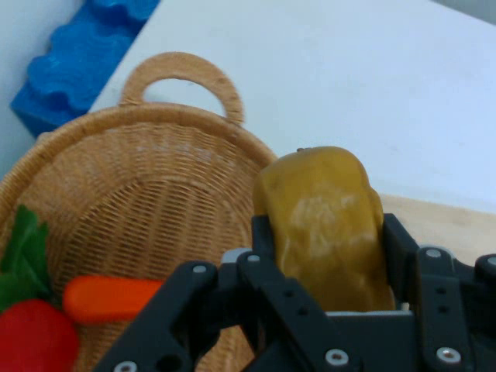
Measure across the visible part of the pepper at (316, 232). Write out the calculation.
Real size ≈ 4.2 cm
Edge pixels: (274, 238), (381, 225)
Size in the image = sqrt((381 - 274)^2 + (238 - 225)^2) = 108 px
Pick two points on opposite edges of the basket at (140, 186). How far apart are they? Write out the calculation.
Real size ≈ 21.9 cm
Edge pixels: (49, 266), (242, 120)
Size in the image = sqrt((242 - 49)^2 + (266 - 120)^2) = 242 px
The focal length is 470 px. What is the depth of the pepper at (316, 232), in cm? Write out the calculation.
Depth = focal length * real size / size in the image = 470 * 4.2 / 108 = 18.3 cm
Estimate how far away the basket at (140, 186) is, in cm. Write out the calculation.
Depth = focal length * real size / size in the image = 470 * 21.9 / 242 = 42.5 cm
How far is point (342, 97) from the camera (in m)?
0.53
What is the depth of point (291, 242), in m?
0.17
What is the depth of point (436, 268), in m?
0.13
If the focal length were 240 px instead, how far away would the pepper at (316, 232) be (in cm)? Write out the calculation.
Depth = focal length * real size / size in the image = 240 * 4.2 / 108 = 9.3 cm
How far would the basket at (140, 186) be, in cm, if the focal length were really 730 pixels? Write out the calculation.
Depth = focal length * real size / size in the image = 730 * 21.9 / 242 = 66.1 cm
